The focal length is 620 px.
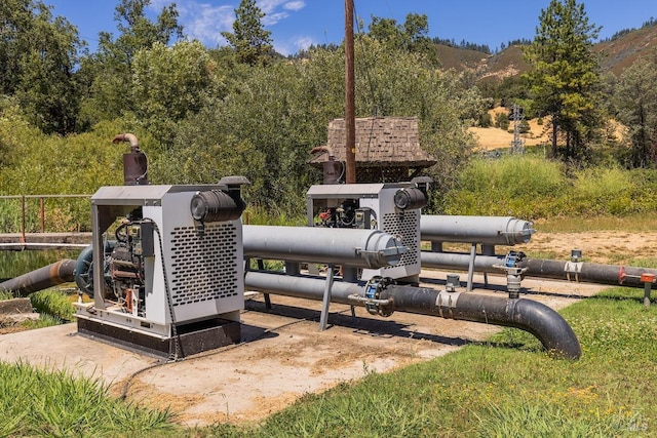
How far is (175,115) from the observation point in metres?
33.6

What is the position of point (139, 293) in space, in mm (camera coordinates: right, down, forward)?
(-2063, 816, 6699)

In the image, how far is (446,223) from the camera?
33.2 feet

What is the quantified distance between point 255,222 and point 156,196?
30.2 ft

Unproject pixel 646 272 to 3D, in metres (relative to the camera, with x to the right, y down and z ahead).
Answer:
(4.20, 0.71, 8.12)

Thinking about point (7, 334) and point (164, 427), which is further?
point (7, 334)

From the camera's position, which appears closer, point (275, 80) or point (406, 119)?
point (406, 119)

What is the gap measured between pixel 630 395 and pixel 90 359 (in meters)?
5.07

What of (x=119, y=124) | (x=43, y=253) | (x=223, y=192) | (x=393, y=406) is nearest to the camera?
(x=393, y=406)

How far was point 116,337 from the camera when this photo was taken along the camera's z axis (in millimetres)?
6984

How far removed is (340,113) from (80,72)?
29.4 meters

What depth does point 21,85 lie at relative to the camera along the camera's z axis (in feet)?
127

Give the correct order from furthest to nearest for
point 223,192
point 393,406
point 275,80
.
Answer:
1. point 275,80
2. point 223,192
3. point 393,406

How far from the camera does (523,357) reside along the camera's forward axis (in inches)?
228

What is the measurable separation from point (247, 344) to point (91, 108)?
121 ft

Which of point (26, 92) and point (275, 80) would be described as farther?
point (26, 92)

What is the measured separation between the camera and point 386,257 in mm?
6965

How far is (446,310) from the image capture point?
20.8 ft

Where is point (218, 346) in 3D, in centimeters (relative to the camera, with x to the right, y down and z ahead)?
(-121, 139, 674)

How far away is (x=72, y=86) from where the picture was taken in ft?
134

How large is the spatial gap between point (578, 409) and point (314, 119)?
57.0ft

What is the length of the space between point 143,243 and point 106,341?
1.62 metres

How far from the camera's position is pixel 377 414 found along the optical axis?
426 centimetres
